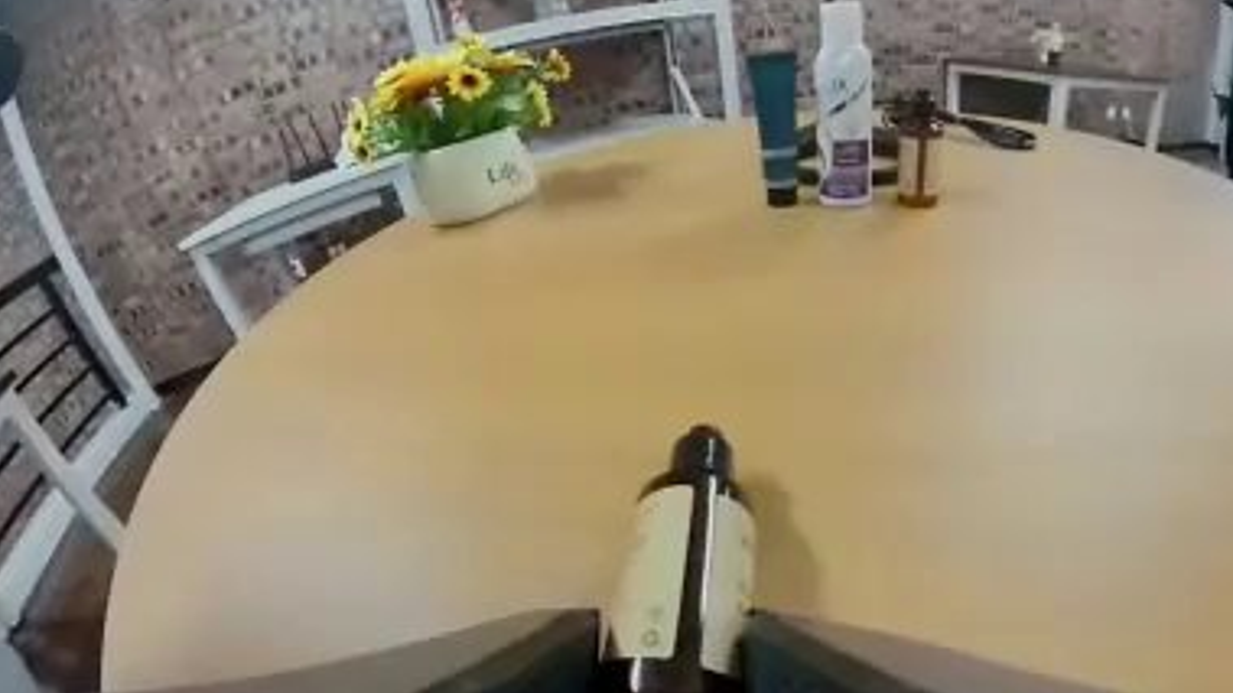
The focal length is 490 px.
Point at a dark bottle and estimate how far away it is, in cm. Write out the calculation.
Pixel: (684, 587)
Endpoints: (618, 579), (748, 587)
Span in the image = √((748 − 618)² + (587 − 579)²) = 130 px
True span ≈ 2.9 cm
Distance = focal length × true span ÷ span in the image = 490 × 2.9 ÷ 130 = 10.9 cm
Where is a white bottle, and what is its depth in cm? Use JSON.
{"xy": [844, 60], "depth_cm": 28.6}
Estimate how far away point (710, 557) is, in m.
0.105
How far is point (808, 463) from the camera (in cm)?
15.7
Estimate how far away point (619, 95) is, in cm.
205.0
